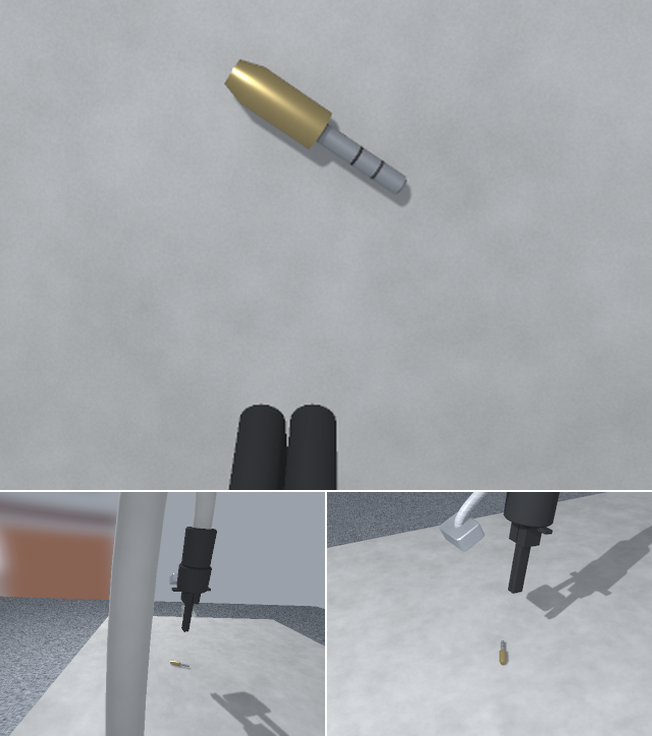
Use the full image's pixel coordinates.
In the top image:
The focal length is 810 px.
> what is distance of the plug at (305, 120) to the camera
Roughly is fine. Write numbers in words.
two hundred thirty-three millimetres
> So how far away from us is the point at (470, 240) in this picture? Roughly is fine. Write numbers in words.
two hundred fifty-nine millimetres
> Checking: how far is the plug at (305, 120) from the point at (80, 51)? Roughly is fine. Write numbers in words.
sixty-nine millimetres
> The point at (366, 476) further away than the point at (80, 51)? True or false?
true
